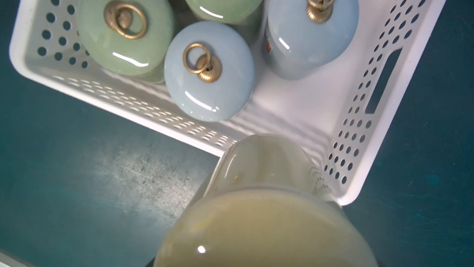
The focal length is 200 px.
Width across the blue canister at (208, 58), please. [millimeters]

79

